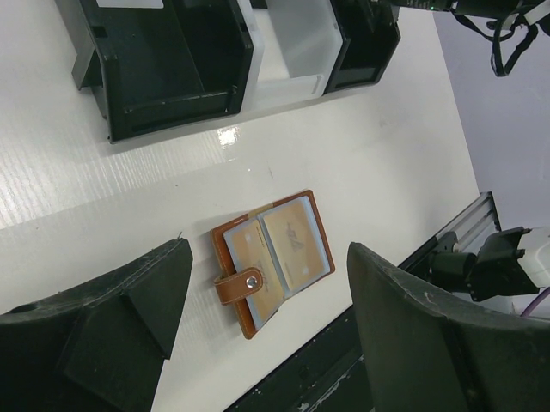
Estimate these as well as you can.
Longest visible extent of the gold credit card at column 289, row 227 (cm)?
Around 8.9 cm

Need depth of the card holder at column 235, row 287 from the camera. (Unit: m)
Around 0.274 m

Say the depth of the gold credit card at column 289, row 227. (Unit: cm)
Around 36.1 cm

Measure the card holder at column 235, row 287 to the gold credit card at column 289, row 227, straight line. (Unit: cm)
Around 10.8 cm

